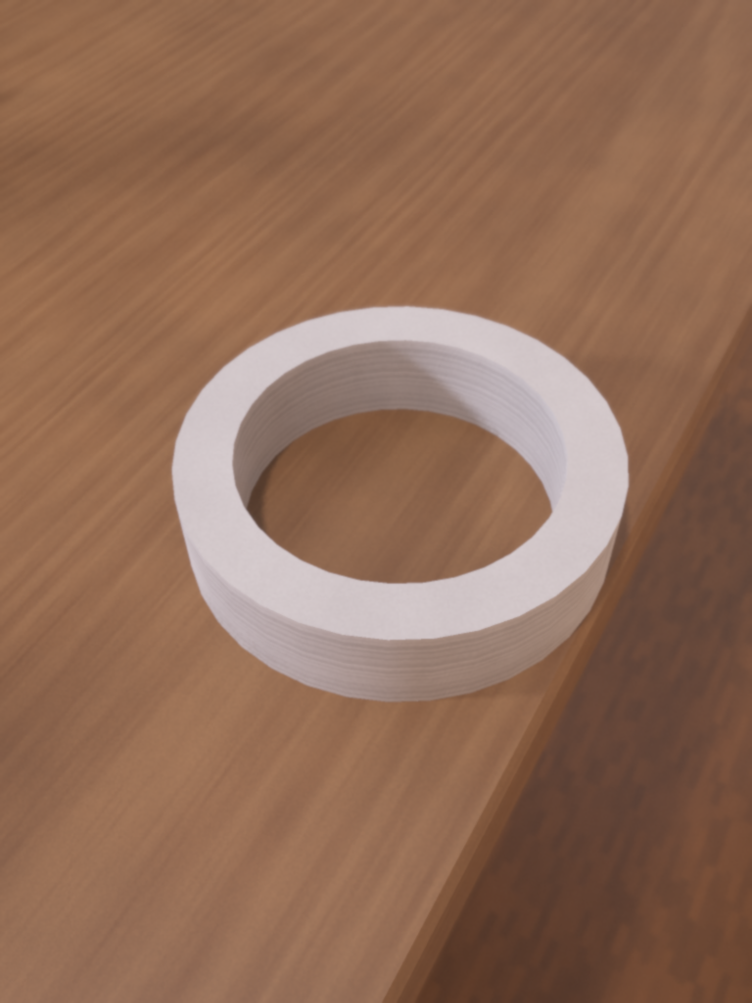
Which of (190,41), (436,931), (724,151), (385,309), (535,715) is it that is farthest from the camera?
(190,41)

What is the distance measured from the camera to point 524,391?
243 mm

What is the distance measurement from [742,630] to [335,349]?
113.7 centimetres

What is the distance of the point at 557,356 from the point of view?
0.810 feet

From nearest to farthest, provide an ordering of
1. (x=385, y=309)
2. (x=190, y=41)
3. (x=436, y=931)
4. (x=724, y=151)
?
(x=436, y=931), (x=385, y=309), (x=724, y=151), (x=190, y=41)

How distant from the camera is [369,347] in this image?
253mm

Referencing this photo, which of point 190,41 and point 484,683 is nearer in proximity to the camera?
point 484,683

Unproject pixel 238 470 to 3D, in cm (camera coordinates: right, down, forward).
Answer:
(-3.2, -0.7, 23.6)

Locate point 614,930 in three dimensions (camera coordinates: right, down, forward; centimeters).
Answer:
(24.6, 44.1, 102.7)

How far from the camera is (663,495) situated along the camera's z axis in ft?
0.850

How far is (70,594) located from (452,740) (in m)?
0.094

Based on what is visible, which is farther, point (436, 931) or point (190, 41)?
point (190, 41)

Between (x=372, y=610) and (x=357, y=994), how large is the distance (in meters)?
0.069

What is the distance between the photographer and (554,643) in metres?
0.217

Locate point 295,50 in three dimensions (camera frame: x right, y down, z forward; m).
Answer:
(-0.033, -0.185, 0.409)

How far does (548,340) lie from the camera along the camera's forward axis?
288 mm

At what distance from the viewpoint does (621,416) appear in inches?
10.51

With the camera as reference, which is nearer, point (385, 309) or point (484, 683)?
point (484, 683)

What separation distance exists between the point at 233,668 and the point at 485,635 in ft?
0.188

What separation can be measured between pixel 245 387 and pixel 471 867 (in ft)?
0.394

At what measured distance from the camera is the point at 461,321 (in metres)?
0.256

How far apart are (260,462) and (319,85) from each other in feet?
0.670

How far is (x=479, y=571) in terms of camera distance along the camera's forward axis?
20.4 cm
